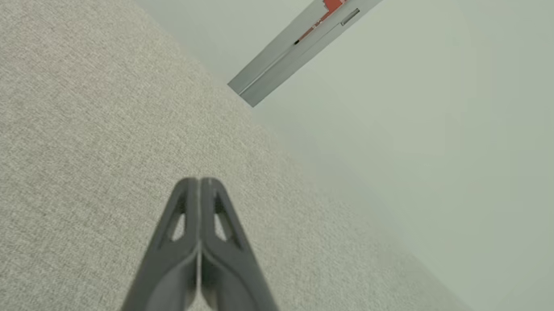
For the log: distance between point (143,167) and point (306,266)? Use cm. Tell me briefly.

Roughly 15.4 cm in a straight line.

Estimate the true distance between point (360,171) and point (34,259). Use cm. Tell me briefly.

I get 76.7 cm.

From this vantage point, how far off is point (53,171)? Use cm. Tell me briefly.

18.5 cm.

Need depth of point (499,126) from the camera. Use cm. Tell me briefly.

Roughly 81.0 cm.

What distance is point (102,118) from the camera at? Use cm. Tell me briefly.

About 23.6 cm from the camera.

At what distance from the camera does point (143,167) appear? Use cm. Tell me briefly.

Approximately 24.0 cm.

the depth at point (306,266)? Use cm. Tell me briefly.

It's roughly 31.8 cm from the lens.

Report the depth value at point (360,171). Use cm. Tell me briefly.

Maybe 87.0 cm.

